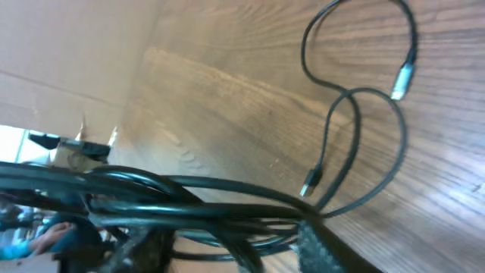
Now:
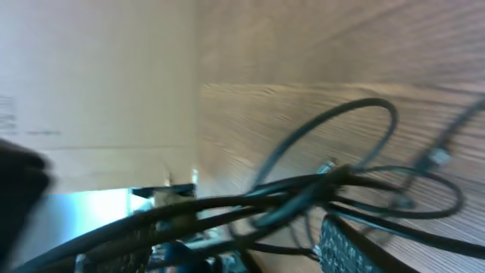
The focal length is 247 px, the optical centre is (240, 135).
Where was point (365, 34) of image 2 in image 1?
[310, 53]
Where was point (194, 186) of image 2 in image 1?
[109, 150]
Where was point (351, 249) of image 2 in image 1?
on the gripper
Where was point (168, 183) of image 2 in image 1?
[79, 138]
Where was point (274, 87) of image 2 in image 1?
[221, 73]
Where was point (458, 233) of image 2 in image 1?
hidden
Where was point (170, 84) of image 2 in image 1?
[115, 33]
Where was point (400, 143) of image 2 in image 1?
[307, 153]
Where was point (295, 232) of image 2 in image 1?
hidden
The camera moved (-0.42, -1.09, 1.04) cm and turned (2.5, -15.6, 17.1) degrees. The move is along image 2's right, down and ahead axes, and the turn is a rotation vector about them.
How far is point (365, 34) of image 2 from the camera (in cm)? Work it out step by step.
Same point in image 1: (310, 53)
Lens distortion: small
Without the rotation = (310, 53) rotated by (-2.5, 15.6, -17.1) degrees = (358, 28)
Shift in x = 358 − 365 = -7 px, too small to triangulate
Estimated depth ≈ 27.1 cm
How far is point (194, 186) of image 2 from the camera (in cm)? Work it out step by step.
Same point in image 1: (109, 150)
Lens distortion: small
Without the rotation = (109, 150) rotated by (-2.5, 15.6, -17.1) degrees = (195, 184)
Shift in y = 184 − 186 = -2 px, too small to triangulate
Estimated depth ≈ 95.9 cm
